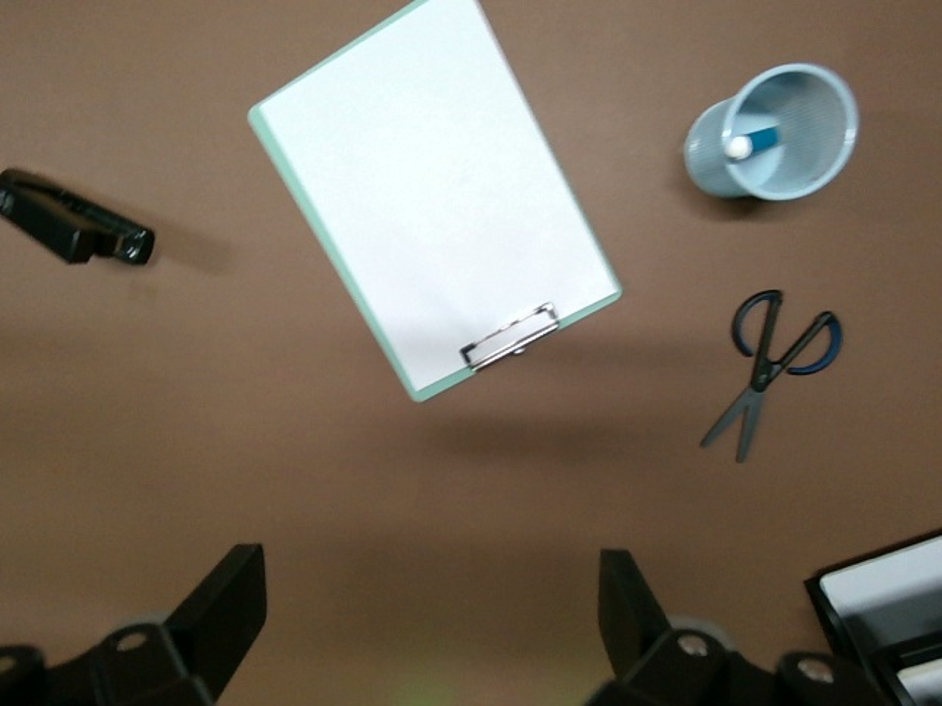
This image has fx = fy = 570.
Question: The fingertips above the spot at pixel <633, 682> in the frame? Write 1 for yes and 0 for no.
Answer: 1.

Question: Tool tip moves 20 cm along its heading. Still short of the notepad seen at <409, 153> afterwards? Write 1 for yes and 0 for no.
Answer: 1

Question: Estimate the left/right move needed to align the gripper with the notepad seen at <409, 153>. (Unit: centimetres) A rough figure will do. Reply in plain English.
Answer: To line the gripper up with the notepad seen at <409, 153>, it needs to move 4 cm to the left.

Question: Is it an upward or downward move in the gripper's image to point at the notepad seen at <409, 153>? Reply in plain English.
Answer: To be aimed dead at the notepad seen at <409, 153>, I should move in my camera view up.

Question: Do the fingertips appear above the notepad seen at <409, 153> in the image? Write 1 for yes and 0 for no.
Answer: 0.

